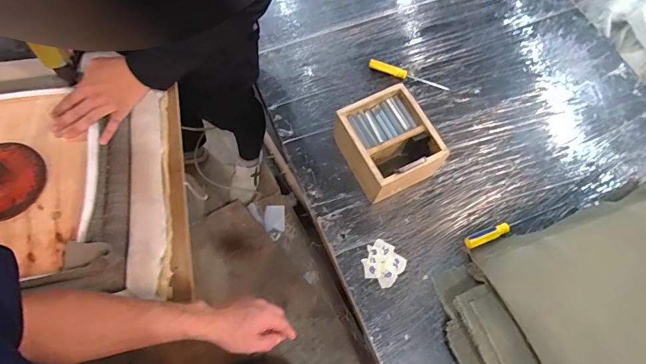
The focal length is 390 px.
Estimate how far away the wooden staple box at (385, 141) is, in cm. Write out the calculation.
Edges: (364, 98), (412, 185)
Real span parallel to the image plane ~ 24.7 cm
Apparent span = sqrt((412 - 364)**2 + (185 - 98)**2) = 99 px
Depth = focal length * real span / apparent span = 390 * 24.7 / 99 = 97.3 cm
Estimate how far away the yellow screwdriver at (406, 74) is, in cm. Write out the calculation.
Edges: (368, 62), (450, 89)
Real span parallel to the image plane ~ 24.4 cm
Apparent span = sqrt((450 - 368)**2 + (89 - 62)**2) = 86 px
Depth = focal length * real span / apparent span = 390 * 24.4 / 86 = 110.7 cm
